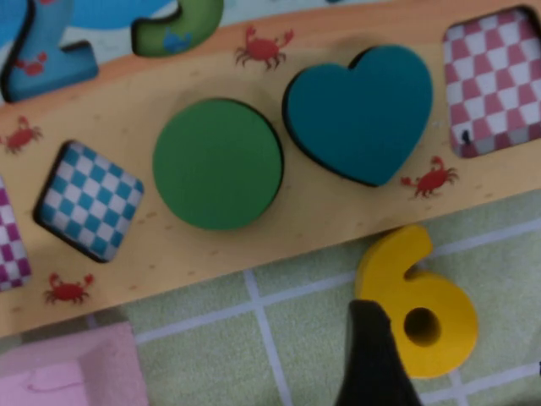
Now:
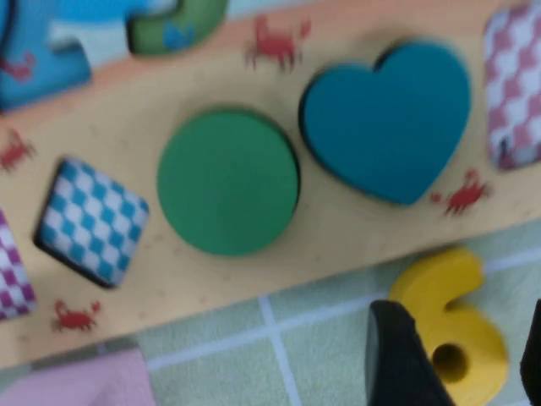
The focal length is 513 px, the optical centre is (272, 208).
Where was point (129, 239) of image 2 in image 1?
[123, 217]
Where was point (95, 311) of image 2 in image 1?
[88, 283]
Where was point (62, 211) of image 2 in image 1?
[61, 192]
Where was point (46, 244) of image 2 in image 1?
[44, 222]
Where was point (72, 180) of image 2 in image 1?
[73, 164]
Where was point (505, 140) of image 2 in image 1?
[466, 133]
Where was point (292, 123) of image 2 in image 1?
[277, 114]
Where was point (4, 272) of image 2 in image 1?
[2, 248]
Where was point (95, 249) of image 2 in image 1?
[91, 226]
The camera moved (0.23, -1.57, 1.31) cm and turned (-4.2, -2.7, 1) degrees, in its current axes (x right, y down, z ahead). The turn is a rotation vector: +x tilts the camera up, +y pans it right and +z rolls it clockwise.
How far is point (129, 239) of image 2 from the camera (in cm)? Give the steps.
Match in image 1: (123, 217)
Lens distortion: small
Corrected for the turn = (123, 217) rotated by (4.2, 2.7, -1) degrees = (149, 182)
Disparity in y = 182 - 239 = -57 px
Pixels from centre = 182 - 208 = -26 px
Depth = (focal length · move down - pixels from centre · move ahead) / disparity = (513 · (-1.57) - (-26) · 1.31) / (-57) = (-805.41 - (-34.06)) / (-57) = -771.35 / (-57) = 13.5 cm
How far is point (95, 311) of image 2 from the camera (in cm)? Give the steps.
Match in image 1: (88, 283)
Lens distortion: small
Corrected for the turn = (88, 283) rotated by (4.2, 2.7, -1) degrees = (117, 247)
Disparity in y = 247 - 311 = -64 px
Pixels from centre = 247 - 208 = 39 px
Depth = (focal length · move down - pixels from centre · move ahead) / disparity = (513 · (-1.57) - 39 · 1.31) / (-64) = (-805.41 - 51.09) / (-64) = -856.5 / (-64) = 13.4 cm
